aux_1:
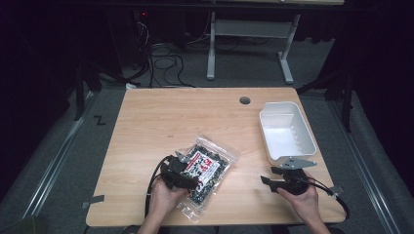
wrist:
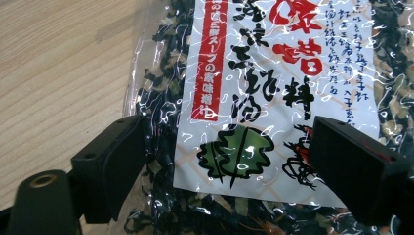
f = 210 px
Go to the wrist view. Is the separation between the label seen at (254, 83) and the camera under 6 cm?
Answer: no
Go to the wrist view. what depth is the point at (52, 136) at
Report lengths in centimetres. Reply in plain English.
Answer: Estimated at 12.0 cm.
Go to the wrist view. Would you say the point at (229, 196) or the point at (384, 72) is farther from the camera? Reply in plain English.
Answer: The farther one is the point at (384, 72).
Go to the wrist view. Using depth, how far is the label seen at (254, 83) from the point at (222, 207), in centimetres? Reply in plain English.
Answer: About 5.9 cm.
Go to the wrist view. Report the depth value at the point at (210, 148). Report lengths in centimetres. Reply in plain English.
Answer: It's roughly 9.4 cm from the lens.
